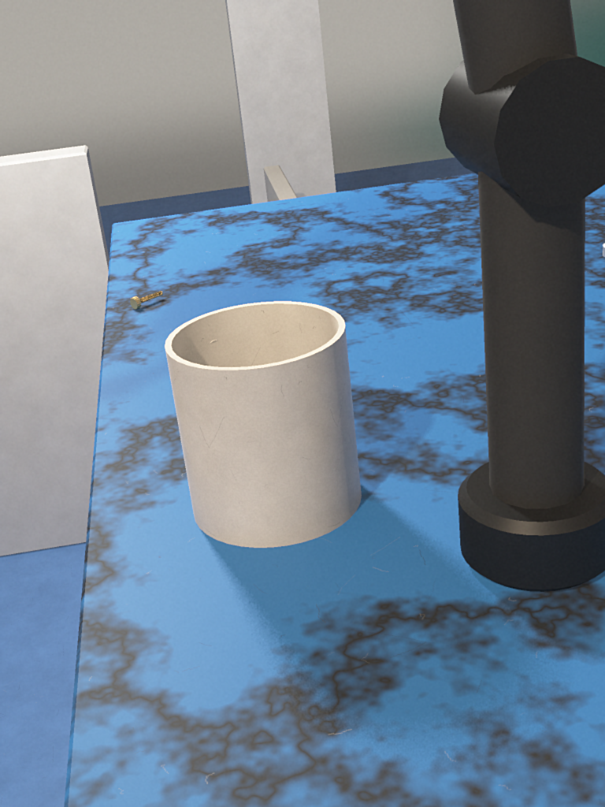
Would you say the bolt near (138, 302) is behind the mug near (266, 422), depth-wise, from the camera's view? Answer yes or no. Yes
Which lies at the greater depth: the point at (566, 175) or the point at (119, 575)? The point at (119, 575)
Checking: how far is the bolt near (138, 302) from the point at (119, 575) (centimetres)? 37.9cm
